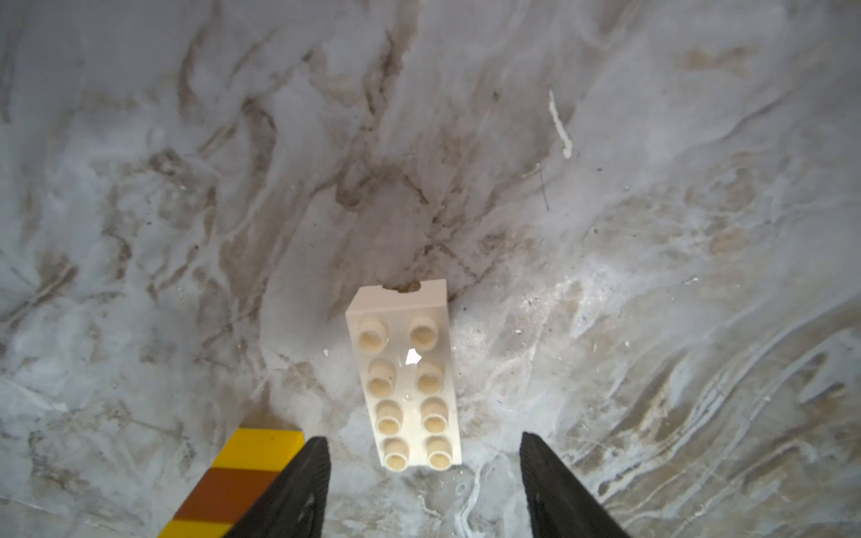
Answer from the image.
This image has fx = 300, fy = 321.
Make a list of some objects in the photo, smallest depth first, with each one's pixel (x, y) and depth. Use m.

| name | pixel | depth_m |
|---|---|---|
| white toy brick | [401, 343] | 0.096 |
| yellow and brown block | [251, 459] | 0.127 |

